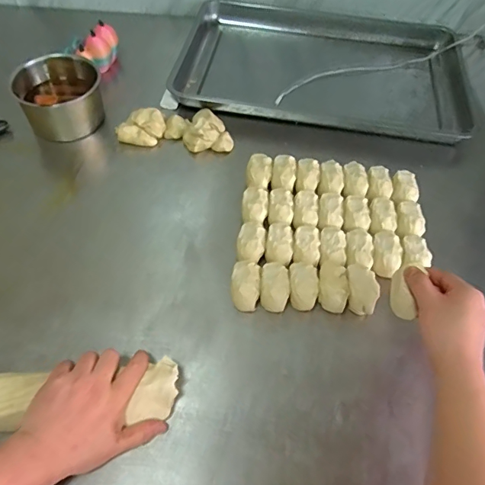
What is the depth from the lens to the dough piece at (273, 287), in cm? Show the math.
Opposite edges: (274, 262), (274, 313)
Actual span across the view ≈ 7.3 cm
Apparent span = 313 - 262 = 51 px
Focal length ≈ 430 px
Distance from the camera = focal length * actual span / apparent span = 430 * 7.3 / 51 = 61.5 cm
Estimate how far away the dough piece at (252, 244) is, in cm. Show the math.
Opposite edges: (251, 221), (251, 262)
Actual span across the view ≈ 6.3 cm
Apparent span = 262 - 221 = 41 px
Distance from the camera = focal length * actual span / apparent span = 430 * 6.3 / 41 = 66.1 cm
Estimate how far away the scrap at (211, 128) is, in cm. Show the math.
Opposite edges: (182, 141), (233, 141)
Actual span across the view ≈ 9.9 cm
Apparent span = 233 - 182 = 51 px
Distance from the camera = focal length * actual span / apparent span = 430 * 9.9 / 51 = 83.5 cm
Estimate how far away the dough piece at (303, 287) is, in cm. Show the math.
Opposite edges: (303, 262), (304, 311)
Actual span across the view ≈ 7.1 cm
Apparent span = sqrt((304 - 303)^2 + (311 - 262)^2) = 49 px
Distance from the camera = focal length * actual span / apparent span = 430 * 7.1 / 49 = 62.3 cm
